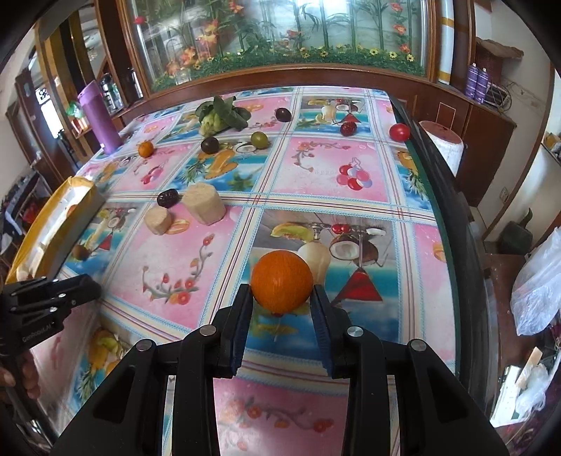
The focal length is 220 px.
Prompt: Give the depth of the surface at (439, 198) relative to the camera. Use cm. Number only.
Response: 18.8

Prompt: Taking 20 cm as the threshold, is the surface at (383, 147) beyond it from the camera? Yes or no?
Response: Yes

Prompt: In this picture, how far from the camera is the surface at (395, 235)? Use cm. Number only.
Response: 17.1

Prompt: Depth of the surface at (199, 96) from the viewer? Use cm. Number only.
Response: 107.4

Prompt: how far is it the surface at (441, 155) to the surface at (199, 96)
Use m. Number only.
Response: 1.328

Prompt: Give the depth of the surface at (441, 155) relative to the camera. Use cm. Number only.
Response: 24.9

